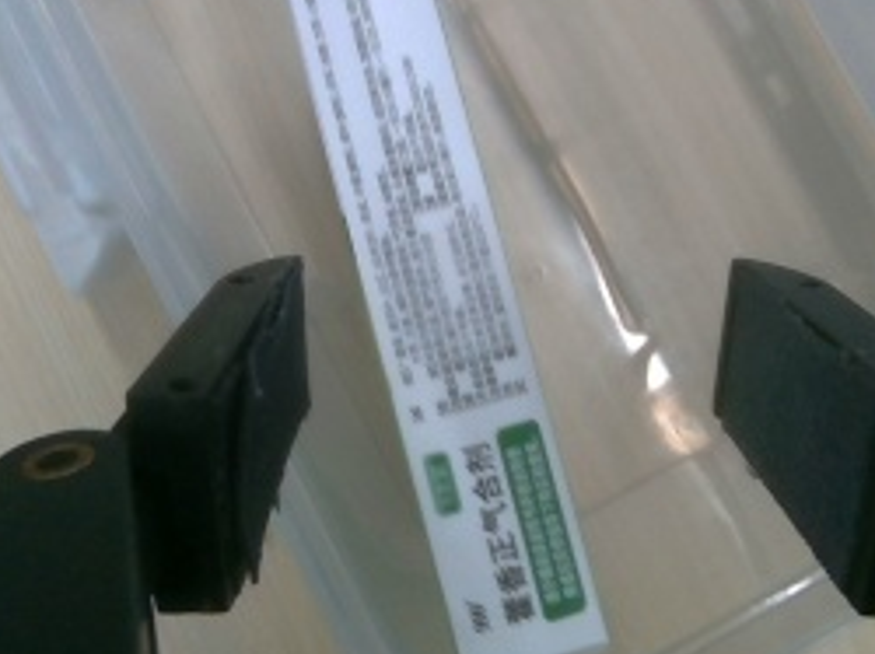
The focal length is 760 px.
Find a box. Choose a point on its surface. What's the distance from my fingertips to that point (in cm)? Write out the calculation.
Where the fingertips would meet: at (503, 302), depth ≈ 11.2 cm
Box: at (439, 274), depth ≈ 13.8 cm
Ahead = object depth - fingertip depth = 13.8 - 11.2 = 2.6 cm
Right of the fingertips ≈ -1.0 cm
Down from the fingertips ≈ -0.4 cm
Distance = sqrt(ahead^2 + right^2 + down^2) = sqrt(2.6^2 + (-1.0)^2 + (-0.4)^2) = 2.8 cm
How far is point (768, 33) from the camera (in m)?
0.240
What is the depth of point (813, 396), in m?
0.081
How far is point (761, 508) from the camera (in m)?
0.233
